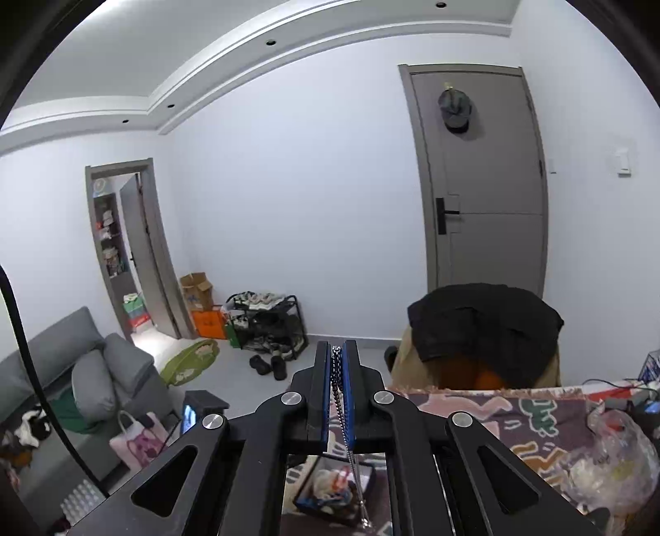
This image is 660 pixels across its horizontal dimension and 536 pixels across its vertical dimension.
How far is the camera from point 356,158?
152.4cm

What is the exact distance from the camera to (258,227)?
6.412ft

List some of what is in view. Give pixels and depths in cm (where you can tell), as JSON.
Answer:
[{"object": "black box", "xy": [305, 501], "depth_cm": 29.1}, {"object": "silver bead chain", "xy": [342, 420]}]

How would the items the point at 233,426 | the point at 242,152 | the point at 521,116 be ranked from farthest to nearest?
the point at 242,152
the point at 521,116
the point at 233,426

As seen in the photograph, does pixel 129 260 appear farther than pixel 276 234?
Yes

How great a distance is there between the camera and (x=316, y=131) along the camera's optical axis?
1532 mm

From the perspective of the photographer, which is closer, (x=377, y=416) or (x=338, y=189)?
(x=377, y=416)

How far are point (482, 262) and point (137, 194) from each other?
10.732ft

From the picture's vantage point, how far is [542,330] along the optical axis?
522 mm

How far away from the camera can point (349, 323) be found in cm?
200.3

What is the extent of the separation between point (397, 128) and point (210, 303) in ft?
7.673

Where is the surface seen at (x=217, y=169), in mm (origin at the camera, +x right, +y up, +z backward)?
(-1017, 997, -1888)

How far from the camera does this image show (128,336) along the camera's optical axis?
2.629 m

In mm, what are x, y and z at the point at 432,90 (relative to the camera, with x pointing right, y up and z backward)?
(620, 1217, -1168)

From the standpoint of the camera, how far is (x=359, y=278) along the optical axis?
6.014 feet

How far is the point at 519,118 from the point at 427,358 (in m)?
1.610

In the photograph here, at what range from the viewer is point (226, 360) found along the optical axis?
6.882 feet

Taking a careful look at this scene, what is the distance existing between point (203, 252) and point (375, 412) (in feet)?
8.521
